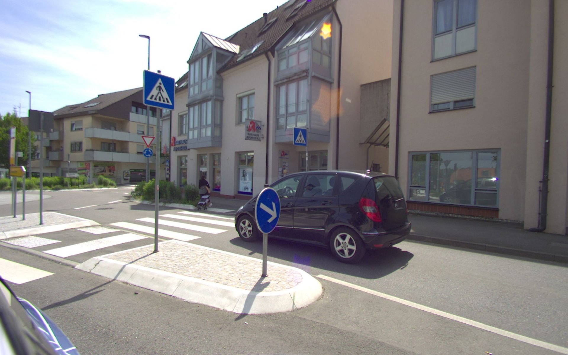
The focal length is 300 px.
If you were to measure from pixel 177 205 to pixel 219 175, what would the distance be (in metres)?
6.18

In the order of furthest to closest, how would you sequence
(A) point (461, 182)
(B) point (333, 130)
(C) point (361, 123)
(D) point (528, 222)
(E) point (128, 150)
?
(E) point (128, 150), (C) point (361, 123), (B) point (333, 130), (A) point (461, 182), (D) point (528, 222)

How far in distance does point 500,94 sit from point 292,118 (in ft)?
26.3

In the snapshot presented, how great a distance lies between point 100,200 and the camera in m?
19.8

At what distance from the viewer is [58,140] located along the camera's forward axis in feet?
134

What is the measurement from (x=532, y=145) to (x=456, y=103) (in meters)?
3.45

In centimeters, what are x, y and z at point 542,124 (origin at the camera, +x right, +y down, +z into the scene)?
(644, -123, 725)

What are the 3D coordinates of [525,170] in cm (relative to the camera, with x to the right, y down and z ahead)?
(735, -18, 883)

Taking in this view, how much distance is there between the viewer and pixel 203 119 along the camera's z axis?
2118 cm

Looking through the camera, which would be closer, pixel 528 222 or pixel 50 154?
pixel 528 222

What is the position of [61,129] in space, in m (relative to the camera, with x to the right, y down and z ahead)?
(-31.72, -6.65, 42.88)

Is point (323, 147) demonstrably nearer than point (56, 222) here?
No

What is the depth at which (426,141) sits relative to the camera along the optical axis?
1094cm

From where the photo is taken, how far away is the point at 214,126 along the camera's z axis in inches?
710

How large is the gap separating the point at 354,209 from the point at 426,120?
791cm

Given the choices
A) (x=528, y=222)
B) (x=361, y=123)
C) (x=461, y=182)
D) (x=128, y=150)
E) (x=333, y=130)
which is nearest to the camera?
(x=528, y=222)

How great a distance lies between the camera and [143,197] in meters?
16.9

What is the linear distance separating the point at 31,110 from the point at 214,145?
33.1 feet

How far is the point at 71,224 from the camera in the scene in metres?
8.69

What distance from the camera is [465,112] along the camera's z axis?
10.0 m

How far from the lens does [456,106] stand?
33.8ft

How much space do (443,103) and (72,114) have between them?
45705mm

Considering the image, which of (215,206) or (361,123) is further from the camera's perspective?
(361,123)
